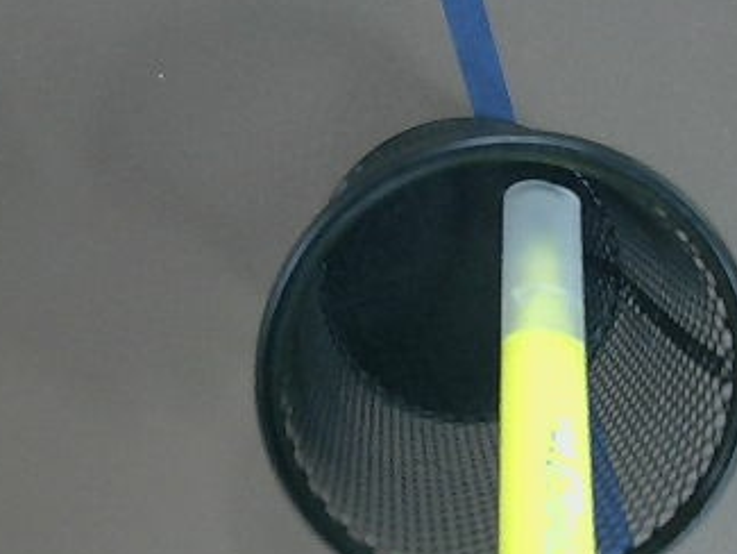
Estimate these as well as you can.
Operator: Which would the camera see as farther away: the point at [350, 191] or the point at [429, 373]?
Robot: point at [429, 373]
Operator: Tell me the distance from the viewpoint to the point at [282, 180]. Answer in centimetres.
Robot: 27.3
Operator: Checking: how far is the point at [157, 91] from my camera right now? Answer in centimetres.
Robot: 26.9
Operator: Estimate depth: the point at [205, 430]. Answer in centimetres.
Robot: 28.8
